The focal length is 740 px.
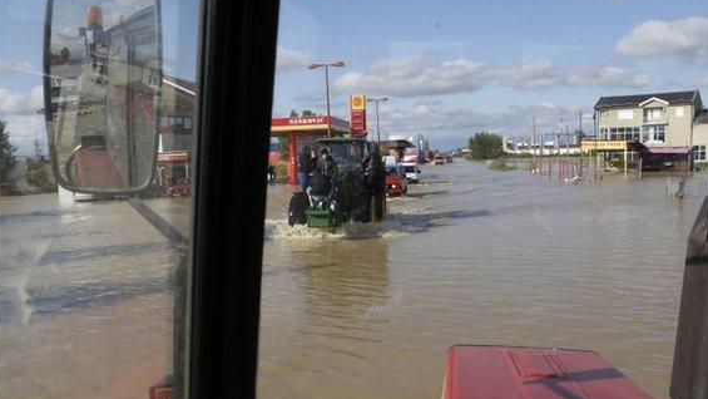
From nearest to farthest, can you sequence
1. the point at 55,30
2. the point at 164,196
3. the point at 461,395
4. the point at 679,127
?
the point at 55,30
the point at 164,196
the point at 461,395
the point at 679,127

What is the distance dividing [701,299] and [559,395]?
54cm

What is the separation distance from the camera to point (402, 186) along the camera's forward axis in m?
30.0

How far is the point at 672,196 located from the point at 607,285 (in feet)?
47.5

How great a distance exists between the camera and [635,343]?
288 inches

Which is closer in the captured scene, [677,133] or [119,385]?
[119,385]

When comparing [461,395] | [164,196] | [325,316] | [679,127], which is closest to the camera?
[164,196]

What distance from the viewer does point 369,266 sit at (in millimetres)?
12778

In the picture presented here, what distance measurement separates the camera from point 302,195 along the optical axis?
1634 centimetres

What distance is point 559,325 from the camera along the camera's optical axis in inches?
320

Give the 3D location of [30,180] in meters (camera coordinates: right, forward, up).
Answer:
(-0.65, 1.49, 0.04)

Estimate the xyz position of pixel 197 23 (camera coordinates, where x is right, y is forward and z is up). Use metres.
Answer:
(-0.33, 1.57, 0.37)

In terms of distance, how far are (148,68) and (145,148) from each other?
0.18 metres

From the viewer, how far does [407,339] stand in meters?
7.50

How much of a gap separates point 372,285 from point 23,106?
9695mm

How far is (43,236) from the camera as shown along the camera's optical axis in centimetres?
159

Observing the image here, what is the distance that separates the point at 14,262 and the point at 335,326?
22.6 feet

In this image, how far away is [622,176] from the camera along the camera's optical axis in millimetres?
24488

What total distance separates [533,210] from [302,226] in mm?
9473

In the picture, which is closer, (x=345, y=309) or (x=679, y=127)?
(x=679, y=127)

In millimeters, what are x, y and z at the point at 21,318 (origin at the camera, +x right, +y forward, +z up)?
(-696, 1559, -248)

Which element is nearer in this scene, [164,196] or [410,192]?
[164,196]

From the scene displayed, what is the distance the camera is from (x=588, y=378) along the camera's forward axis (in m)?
2.62
